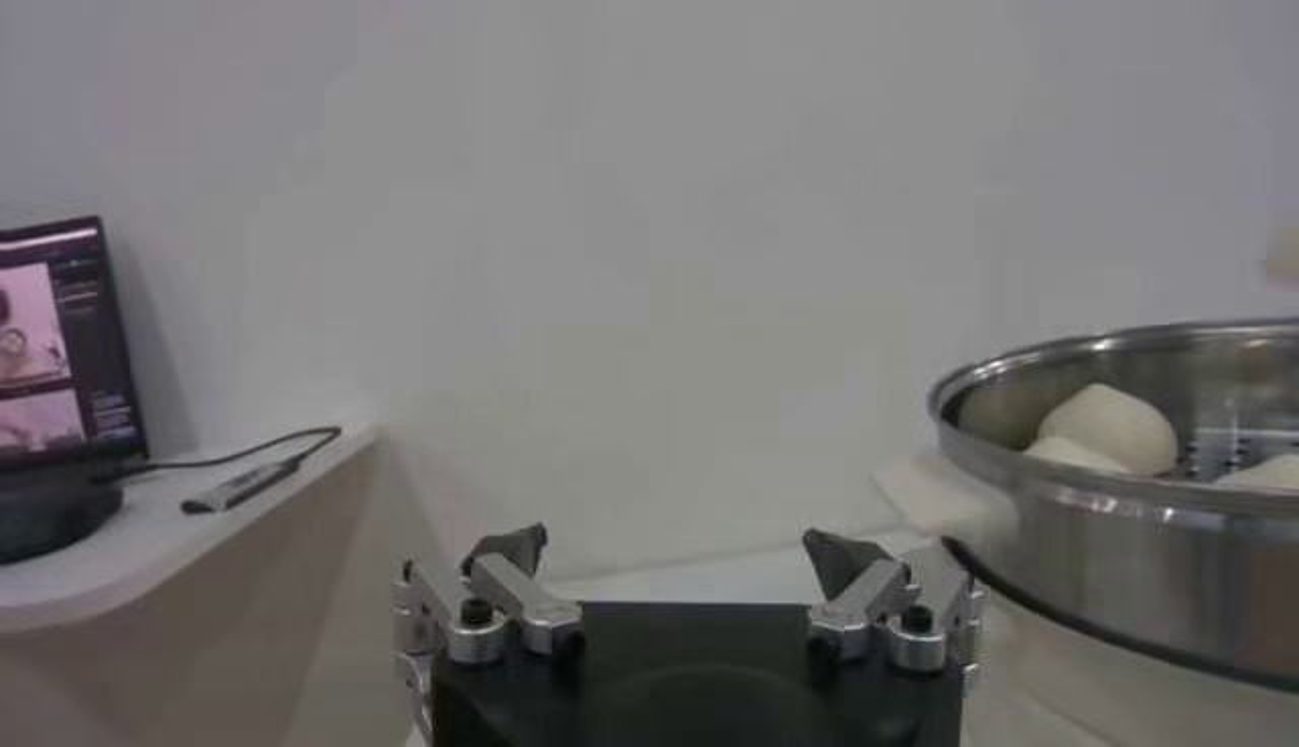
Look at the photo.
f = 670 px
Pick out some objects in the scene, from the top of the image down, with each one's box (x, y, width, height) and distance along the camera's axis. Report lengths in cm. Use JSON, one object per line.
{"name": "black monitor", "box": [0, 217, 146, 258], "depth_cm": 66.5}
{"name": "metal steamer pot", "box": [928, 319, 371, 371], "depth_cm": 24.4}
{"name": "white steamed bun", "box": [1025, 436, 106, 37], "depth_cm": 38.7}

